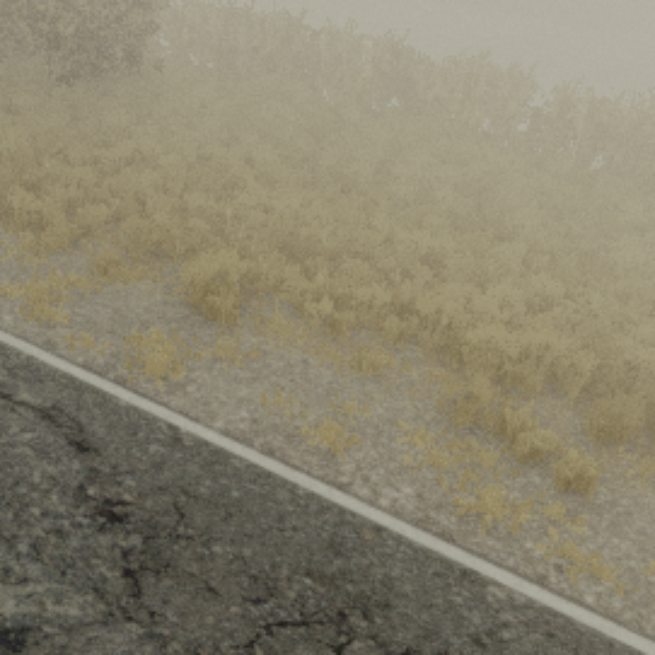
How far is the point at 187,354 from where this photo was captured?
8508 mm

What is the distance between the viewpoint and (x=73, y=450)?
6526 mm

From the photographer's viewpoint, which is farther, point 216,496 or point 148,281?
point 148,281

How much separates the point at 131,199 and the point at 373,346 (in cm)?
510

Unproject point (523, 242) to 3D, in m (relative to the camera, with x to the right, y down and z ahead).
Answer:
(2.97, -1.32, 12.45)

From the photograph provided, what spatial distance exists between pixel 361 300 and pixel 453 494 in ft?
11.7

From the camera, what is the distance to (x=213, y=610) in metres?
5.36

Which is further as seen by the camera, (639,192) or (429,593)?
(639,192)

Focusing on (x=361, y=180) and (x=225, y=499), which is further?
(x=361, y=180)

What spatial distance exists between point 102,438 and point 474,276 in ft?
20.6

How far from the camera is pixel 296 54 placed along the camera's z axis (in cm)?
2053

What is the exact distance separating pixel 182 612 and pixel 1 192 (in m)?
7.80

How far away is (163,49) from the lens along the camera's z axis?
21.5 metres

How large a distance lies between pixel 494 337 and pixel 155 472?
4569 millimetres

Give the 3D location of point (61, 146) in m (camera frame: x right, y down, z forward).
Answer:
(-4.70, -3.18, 13.08)

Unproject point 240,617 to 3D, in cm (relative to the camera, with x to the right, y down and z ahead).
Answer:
(-63, 202, 536)

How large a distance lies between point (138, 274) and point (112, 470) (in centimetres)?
391

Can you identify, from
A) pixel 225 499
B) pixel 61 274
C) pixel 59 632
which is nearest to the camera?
pixel 59 632

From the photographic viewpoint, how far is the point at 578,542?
711 centimetres

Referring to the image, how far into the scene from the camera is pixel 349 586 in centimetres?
585

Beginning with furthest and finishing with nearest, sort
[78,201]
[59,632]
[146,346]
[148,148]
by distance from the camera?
[148,148], [78,201], [146,346], [59,632]
